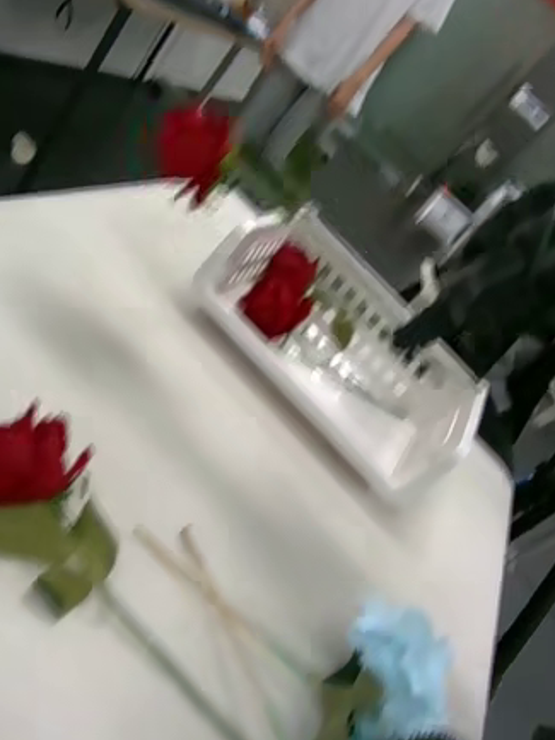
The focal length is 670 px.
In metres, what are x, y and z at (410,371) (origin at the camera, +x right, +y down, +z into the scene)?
(0.194, 0.004, 1.005)

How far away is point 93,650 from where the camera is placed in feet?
1.38

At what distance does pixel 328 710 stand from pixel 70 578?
236 mm

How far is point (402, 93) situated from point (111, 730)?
5.79 meters

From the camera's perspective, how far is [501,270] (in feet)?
1.86

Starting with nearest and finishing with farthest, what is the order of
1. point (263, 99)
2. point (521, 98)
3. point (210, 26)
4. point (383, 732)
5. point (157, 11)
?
point (383, 732) → point (157, 11) → point (210, 26) → point (263, 99) → point (521, 98)

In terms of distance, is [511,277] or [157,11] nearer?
[511,277]

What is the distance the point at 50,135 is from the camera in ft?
6.59

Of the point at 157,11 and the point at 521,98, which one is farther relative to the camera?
the point at 521,98

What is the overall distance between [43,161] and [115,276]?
1581mm

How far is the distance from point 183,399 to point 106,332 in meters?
0.10

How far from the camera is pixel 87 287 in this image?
0.69m

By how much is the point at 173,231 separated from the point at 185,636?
0.58 m

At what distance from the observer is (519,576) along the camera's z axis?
2566mm

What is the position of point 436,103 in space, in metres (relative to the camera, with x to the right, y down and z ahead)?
(1.226, -2.071, 5.467)

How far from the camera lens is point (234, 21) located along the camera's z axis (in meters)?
2.39

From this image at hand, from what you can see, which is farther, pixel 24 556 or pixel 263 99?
pixel 263 99

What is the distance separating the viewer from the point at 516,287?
563mm

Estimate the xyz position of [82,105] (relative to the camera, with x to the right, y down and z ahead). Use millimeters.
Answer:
(-838, -1136, 2891)

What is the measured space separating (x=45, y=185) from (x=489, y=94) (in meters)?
4.14

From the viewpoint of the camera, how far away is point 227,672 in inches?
18.92

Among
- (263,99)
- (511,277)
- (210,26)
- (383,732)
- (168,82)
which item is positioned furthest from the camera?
(168,82)

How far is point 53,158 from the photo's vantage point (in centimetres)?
240.3
